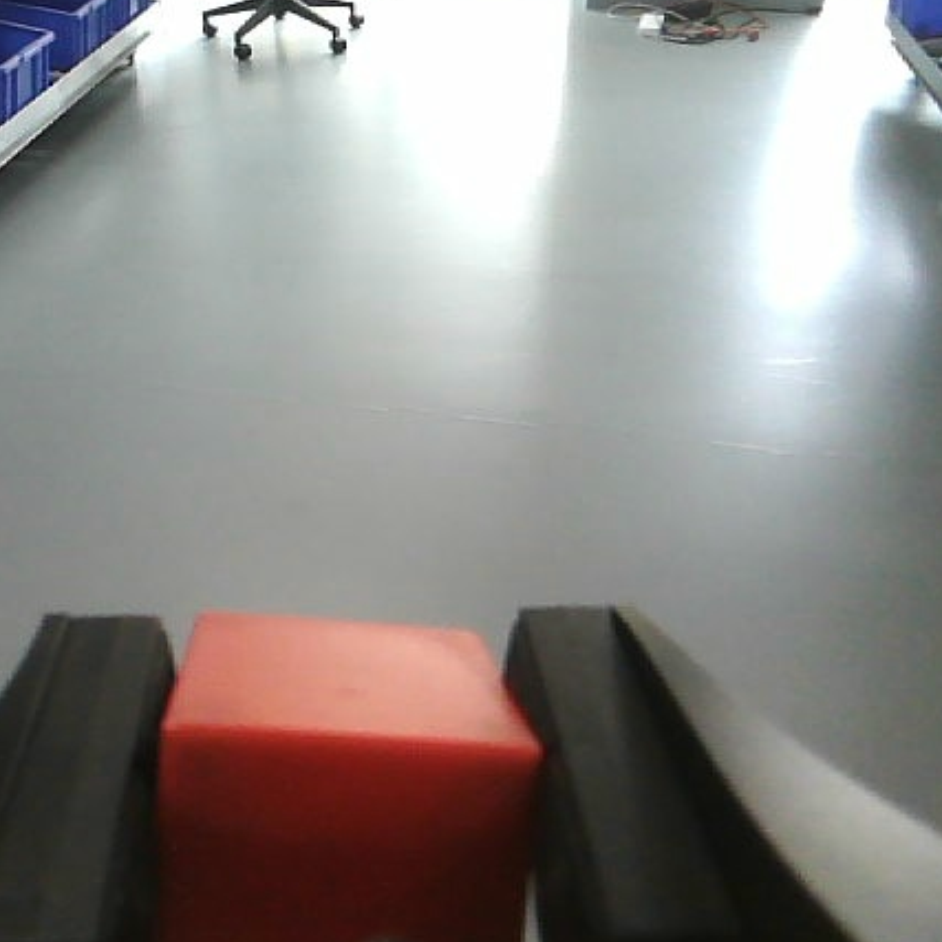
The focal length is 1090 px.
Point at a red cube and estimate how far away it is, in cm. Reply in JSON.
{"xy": [347, 764], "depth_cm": 9.4}
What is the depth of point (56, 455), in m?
1.911
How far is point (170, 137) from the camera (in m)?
3.272
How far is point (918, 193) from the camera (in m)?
2.727
